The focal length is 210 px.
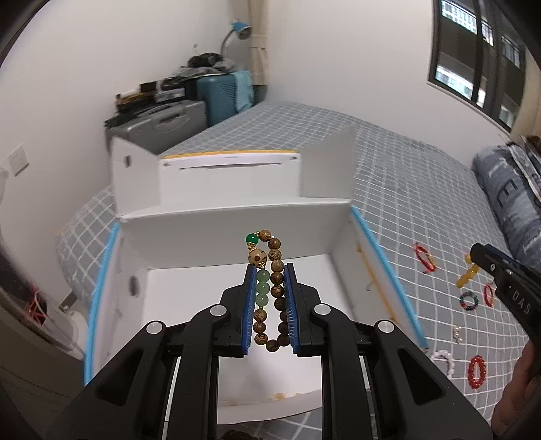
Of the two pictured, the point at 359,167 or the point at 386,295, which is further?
the point at 359,167

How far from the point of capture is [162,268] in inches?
12.33

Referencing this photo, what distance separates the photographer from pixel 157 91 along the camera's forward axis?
2.338ft

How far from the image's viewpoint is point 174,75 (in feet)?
2.577

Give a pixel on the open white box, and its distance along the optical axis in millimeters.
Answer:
(237, 234), 291 millimeters

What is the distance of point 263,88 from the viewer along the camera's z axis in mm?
1182

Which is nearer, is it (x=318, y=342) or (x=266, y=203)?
(x=318, y=342)

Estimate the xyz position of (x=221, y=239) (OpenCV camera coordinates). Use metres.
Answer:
(-0.068, 0.025, 0.292)

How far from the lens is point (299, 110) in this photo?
3.481 feet

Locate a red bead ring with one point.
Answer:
(477, 371)

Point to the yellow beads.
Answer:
[468, 274]

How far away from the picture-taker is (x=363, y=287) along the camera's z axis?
262mm

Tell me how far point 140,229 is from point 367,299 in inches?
13.04

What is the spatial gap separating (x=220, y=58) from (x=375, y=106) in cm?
91.3

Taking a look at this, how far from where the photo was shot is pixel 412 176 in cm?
70.8

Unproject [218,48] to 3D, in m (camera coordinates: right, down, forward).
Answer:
(-0.321, -1.112, 0.954)

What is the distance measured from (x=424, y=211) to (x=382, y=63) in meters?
0.877

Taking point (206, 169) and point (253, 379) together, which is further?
point (206, 169)

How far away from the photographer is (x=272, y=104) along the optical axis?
1115mm

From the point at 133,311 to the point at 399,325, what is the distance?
0.343 metres
